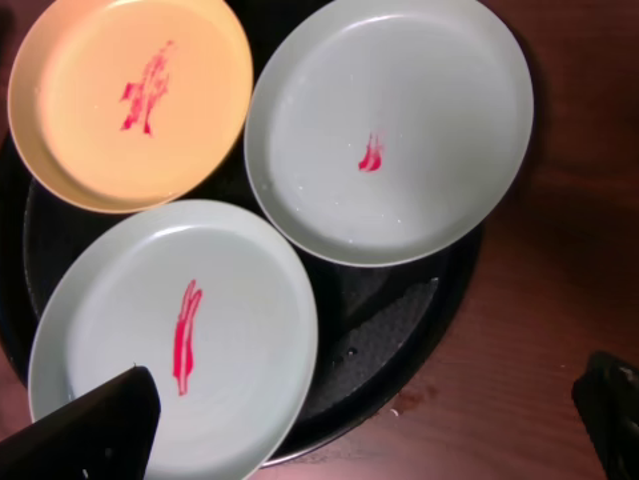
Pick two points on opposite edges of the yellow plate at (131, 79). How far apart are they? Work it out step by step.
True size ~ 17.7 cm
Edge pixels: (8, 106), (246, 106)
Size in the image = 246 - 8 = 238 px
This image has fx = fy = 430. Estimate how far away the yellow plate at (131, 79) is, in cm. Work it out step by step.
Depth = focal length * true size / size in the image = 430 * 17.7 / 238 = 32.0 cm
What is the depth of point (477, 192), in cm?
25.6
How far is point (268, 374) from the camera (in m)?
0.26
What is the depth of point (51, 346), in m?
0.28
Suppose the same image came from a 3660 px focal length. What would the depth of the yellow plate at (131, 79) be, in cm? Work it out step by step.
Depth = focal length * true size / size in the image = 3660 * 17.7 / 238 = 272.2 cm
